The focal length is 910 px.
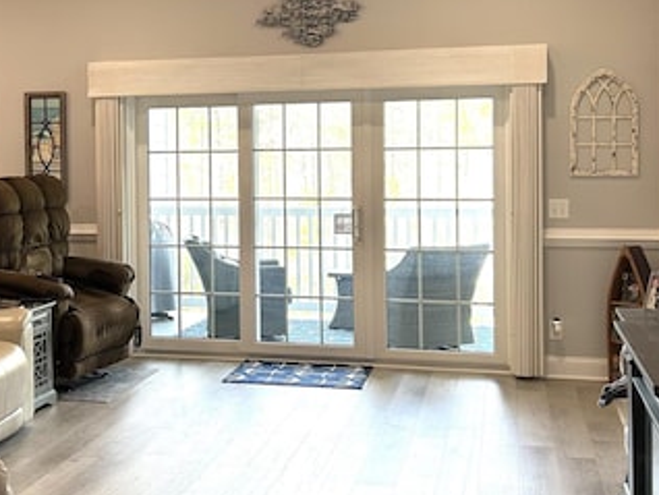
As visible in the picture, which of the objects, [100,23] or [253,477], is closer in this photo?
[253,477]

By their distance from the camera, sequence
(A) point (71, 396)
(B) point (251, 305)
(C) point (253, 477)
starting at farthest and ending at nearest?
(B) point (251, 305), (A) point (71, 396), (C) point (253, 477)

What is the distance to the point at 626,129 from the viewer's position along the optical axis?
5.63 meters

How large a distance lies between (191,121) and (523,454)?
10.6 ft

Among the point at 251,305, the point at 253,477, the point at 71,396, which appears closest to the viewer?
the point at 253,477

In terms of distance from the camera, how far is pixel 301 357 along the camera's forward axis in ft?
20.4

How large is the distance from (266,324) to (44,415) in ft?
6.07

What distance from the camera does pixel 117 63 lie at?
6118 mm

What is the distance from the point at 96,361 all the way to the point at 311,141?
6.65 ft

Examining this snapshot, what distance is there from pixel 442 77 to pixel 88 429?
2990 mm

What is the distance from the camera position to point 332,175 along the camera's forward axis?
6.11 m

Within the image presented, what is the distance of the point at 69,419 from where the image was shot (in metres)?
4.82

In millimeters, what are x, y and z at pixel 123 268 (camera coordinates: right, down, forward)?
(-1352, 136, 5884)

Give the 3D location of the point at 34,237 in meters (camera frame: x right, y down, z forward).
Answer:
(-1.85, -0.06, 5.57)

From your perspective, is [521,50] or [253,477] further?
[521,50]

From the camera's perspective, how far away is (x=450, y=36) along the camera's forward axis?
576cm

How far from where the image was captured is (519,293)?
5.79 m

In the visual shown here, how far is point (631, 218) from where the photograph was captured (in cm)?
569

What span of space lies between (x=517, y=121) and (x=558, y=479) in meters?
2.40

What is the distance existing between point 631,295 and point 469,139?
1339 mm

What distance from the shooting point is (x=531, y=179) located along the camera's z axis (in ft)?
18.7

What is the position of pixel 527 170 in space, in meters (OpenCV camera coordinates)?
(1.20, -0.48, 5.68)

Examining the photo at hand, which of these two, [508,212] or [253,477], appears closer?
[253,477]
